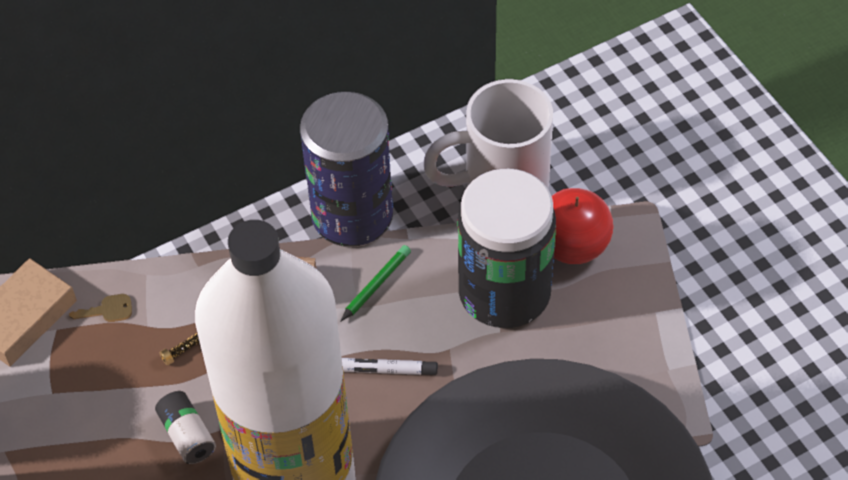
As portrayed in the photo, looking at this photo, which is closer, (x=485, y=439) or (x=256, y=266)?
(x=256, y=266)

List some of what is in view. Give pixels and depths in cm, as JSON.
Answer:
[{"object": "can", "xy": [347, 168], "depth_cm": 133.4}, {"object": "key", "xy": [108, 309], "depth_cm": 139.2}]

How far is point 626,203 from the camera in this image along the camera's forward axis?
1446 millimetres

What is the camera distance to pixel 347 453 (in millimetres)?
1247

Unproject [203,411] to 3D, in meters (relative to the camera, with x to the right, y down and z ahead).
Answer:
(-0.166, 0.129, 1.343)

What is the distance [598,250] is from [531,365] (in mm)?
113

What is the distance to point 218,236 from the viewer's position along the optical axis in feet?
4.711

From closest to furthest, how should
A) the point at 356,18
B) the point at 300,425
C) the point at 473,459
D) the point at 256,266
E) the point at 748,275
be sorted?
the point at 256,266, the point at 300,425, the point at 473,459, the point at 748,275, the point at 356,18

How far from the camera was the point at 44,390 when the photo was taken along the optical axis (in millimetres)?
1356

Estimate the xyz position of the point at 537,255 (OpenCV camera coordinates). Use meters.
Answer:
(0.083, 0.011, 1.302)

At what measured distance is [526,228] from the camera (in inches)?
50.62

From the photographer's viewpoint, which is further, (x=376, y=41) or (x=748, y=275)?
(x=376, y=41)

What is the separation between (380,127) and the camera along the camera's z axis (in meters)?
1.338

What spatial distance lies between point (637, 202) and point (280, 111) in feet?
2.037

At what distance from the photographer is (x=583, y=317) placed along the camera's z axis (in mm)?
1383

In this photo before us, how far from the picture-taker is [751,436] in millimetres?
1323

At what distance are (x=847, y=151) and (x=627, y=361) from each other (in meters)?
1.131

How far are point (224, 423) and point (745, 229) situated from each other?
48.0 centimetres
